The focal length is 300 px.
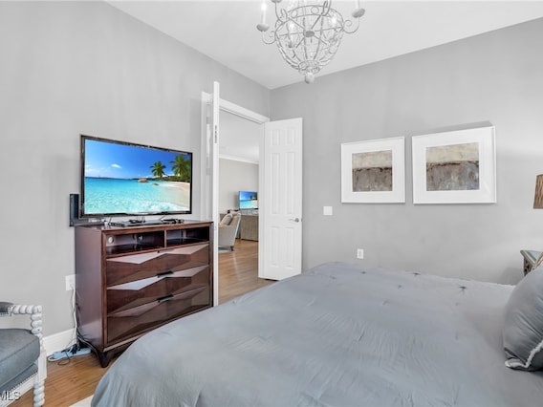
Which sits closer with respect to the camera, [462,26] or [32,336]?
[32,336]

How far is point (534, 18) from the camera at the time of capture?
2.83 m

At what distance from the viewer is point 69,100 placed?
2194 mm

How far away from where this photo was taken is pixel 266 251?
14.0ft

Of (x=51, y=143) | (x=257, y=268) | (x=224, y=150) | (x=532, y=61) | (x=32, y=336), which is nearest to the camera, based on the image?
(x=32, y=336)

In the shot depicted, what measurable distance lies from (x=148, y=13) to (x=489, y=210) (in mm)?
3723

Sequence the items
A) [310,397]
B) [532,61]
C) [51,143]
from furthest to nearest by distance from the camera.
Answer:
[532,61] > [51,143] > [310,397]

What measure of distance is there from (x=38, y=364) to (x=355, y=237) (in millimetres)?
3207

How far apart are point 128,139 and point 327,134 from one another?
245cm

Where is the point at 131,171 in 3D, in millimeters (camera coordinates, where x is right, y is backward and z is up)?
(-1137, -2363, 260)

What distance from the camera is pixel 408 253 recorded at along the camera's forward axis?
3418 millimetres

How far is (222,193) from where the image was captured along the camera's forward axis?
32.5 feet

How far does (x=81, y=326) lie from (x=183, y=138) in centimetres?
192

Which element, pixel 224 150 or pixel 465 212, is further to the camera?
pixel 224 150

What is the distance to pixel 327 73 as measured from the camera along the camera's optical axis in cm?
389

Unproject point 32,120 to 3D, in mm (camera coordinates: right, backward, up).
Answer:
(-1660, -2002, 576)

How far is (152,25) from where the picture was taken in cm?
280

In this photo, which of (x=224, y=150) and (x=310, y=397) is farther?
(x=224, y=150)

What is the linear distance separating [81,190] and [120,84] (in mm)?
1056

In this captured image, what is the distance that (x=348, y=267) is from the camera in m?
2.20

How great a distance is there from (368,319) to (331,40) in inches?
64.1

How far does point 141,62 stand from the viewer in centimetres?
271

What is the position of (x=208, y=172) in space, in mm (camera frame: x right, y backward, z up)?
(-692, -3243, 342)
